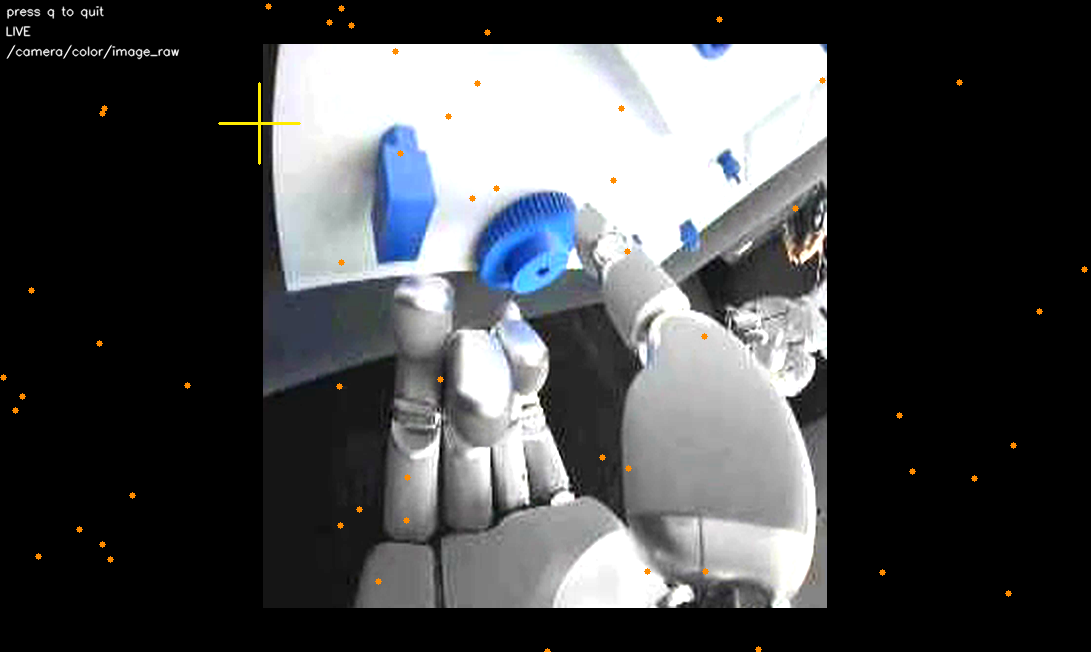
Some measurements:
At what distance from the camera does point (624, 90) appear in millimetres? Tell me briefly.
83mm or so.
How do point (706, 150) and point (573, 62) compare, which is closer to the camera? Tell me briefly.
Point (573, 62), I think.
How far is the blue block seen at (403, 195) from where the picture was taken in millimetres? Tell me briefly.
Around 55mm.
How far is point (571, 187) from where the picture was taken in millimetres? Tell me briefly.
I'd estimate 127mm.
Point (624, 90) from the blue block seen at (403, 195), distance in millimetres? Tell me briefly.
About 83mm, straight-line.
